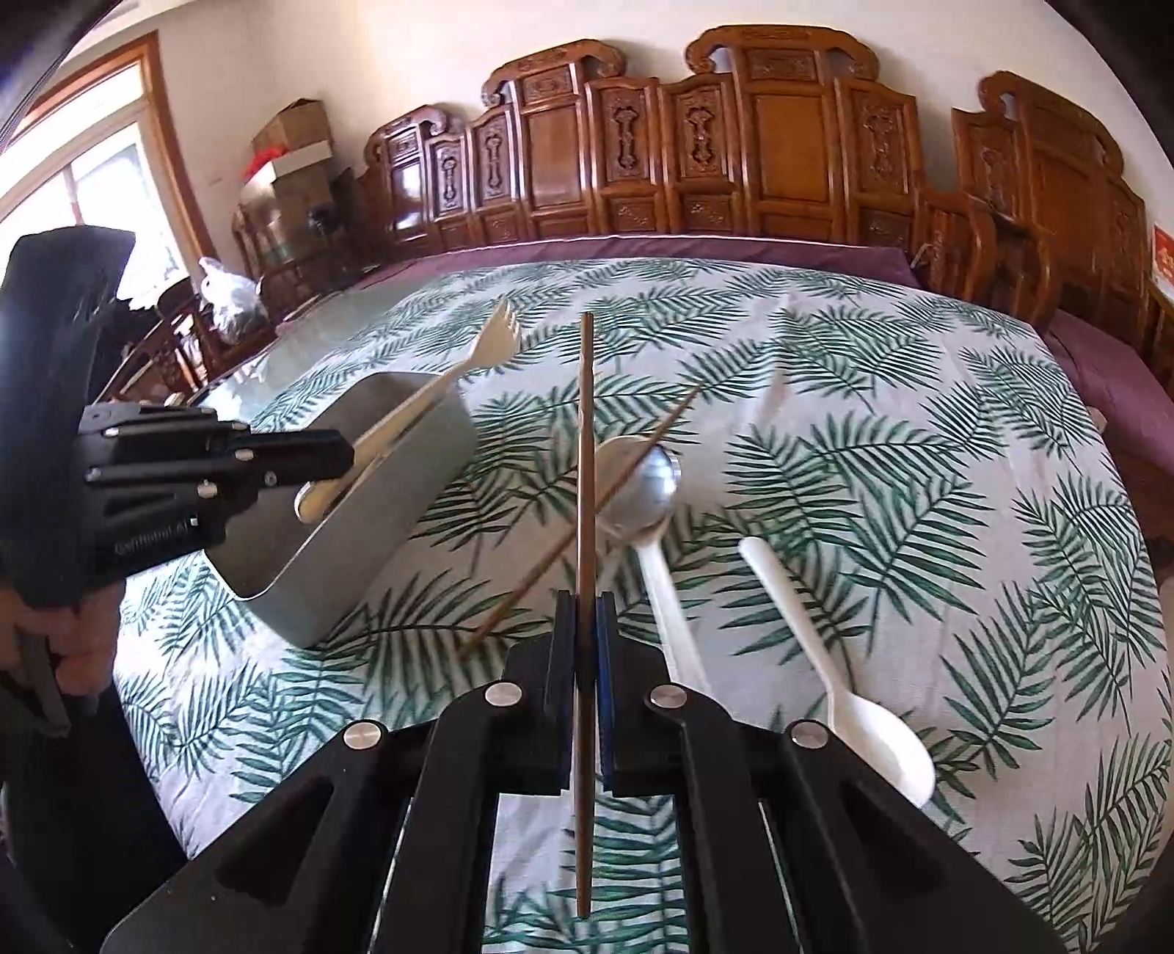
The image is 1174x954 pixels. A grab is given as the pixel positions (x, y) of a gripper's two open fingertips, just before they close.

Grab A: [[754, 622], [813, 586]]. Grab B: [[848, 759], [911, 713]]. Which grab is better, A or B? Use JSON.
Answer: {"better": "A", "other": "slips"}

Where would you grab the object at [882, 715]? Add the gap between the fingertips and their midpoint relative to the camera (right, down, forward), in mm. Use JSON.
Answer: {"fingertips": [[755, 637], [824, 592]], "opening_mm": 42, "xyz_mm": [95, 55, 188]}

